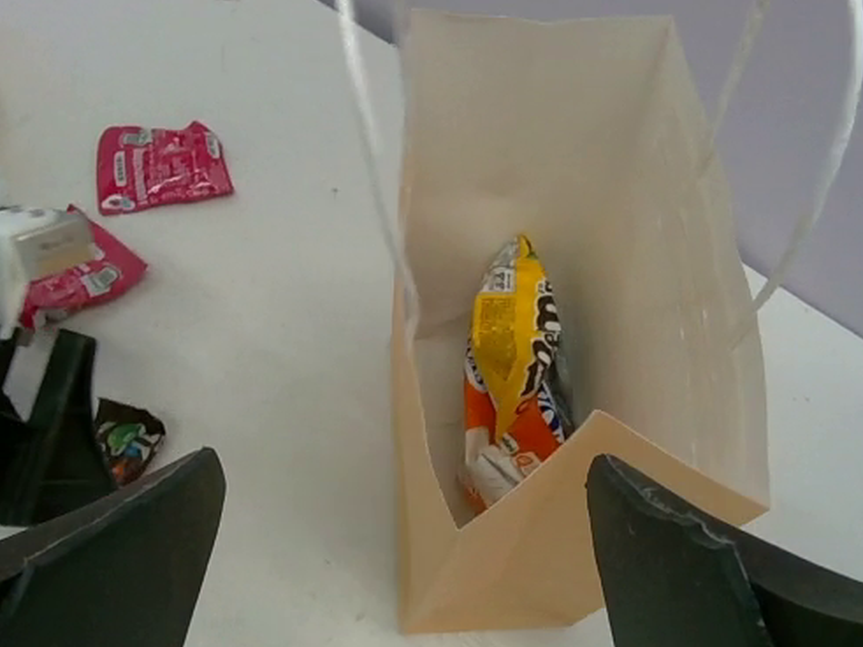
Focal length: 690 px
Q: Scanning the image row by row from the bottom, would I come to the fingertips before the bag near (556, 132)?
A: Yes.
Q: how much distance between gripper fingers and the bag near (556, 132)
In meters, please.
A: 0.237 meters.
